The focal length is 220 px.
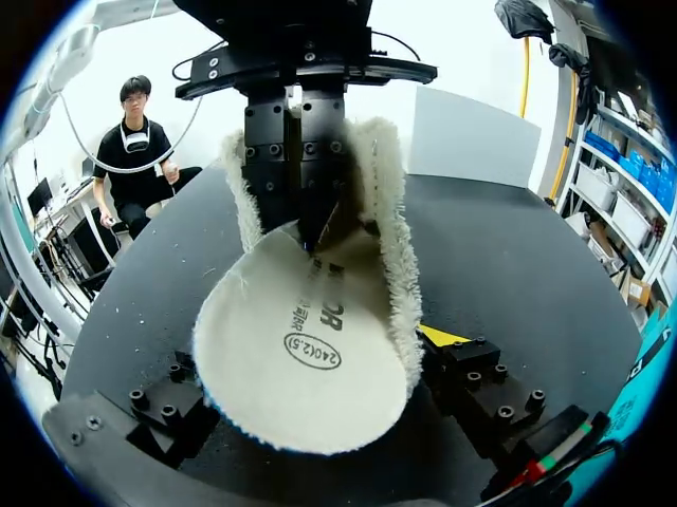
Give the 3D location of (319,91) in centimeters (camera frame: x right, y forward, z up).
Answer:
(-1.0, 9.2, 8.1)

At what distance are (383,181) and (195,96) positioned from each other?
0.117m

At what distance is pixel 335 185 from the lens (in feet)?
0.366

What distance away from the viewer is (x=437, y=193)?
27.0 cm

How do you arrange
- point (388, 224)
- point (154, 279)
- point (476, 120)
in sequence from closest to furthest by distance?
point (388, 224) < point (154, 279) < point (476, 120)

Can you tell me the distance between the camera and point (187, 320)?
12.4 cm

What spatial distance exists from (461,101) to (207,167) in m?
0.489

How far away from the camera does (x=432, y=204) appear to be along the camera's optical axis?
247 mm

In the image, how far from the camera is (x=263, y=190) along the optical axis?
109 mm

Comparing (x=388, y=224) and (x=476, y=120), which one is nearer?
(x=388, y=224)

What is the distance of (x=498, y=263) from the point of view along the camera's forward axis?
16.8cm

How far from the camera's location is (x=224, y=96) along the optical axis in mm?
1126

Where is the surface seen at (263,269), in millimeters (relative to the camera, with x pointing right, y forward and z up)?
(-32, 90, -8)

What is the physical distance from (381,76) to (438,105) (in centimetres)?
23.1

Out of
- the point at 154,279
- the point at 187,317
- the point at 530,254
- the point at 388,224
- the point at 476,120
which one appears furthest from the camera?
the point at 476,120

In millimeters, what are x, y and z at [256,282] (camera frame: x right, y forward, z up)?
(-33, 84, -13)

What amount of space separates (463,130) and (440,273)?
0.841 ft

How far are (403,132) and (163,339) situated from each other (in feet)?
1.305

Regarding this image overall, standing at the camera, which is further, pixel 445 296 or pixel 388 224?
pixel 445 296

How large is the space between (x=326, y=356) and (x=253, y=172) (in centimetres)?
9.3

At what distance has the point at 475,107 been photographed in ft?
0.792

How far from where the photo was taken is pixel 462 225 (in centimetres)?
21.4
